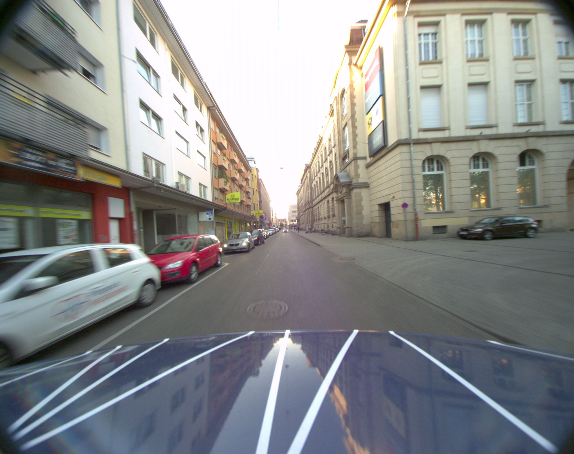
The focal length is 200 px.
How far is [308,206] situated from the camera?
56.8 meters

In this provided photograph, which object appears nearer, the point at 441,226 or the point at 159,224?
the point at 441,226

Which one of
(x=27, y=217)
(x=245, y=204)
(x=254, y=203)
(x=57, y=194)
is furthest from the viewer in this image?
(x=254, y=203)

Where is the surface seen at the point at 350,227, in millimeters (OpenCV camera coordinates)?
(6543, -148, 21136)

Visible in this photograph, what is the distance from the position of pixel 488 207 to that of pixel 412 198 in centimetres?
635

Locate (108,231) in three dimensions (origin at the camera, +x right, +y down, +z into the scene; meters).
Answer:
(-7.89, 0.10, 8.83)

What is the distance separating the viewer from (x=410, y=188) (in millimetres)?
14398

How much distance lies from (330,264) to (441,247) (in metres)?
7.59

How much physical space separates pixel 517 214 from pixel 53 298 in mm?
23052

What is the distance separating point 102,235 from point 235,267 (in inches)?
222

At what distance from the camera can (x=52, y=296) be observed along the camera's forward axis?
2.72 m

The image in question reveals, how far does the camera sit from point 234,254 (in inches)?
545

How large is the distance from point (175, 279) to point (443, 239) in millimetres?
16822

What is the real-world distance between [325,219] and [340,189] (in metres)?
15.0

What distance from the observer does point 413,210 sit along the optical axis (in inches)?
567

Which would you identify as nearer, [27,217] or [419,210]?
[27,217]

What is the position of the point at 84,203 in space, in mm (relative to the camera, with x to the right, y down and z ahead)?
(-8190, -1037, 8110)

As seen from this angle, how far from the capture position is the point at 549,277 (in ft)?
17.3

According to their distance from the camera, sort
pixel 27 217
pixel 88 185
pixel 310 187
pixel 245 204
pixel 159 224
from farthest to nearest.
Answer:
pixel 310 187 > pixel 245 204 > pixel 159 224 > pixel 88 185 > pixel 27 217

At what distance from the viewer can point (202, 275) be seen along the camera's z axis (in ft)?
25.5

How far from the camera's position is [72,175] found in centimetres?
622

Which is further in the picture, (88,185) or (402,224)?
(402,224)

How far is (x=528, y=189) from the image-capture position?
49.4ft
